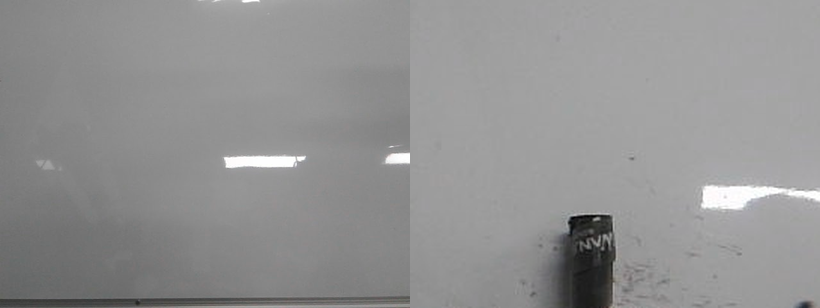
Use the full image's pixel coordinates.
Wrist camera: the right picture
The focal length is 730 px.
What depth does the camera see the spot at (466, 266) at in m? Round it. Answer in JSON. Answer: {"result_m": 0.35}
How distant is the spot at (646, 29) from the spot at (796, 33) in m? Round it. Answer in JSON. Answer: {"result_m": 0.07}
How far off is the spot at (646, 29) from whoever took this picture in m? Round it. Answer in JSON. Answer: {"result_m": 0.36}
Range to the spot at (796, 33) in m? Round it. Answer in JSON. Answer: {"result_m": 0.36}
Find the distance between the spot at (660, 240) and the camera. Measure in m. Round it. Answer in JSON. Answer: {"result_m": 0.35}
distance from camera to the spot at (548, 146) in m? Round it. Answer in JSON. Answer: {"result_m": 0.36}
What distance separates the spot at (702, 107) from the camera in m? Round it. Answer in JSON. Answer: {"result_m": 0.35}
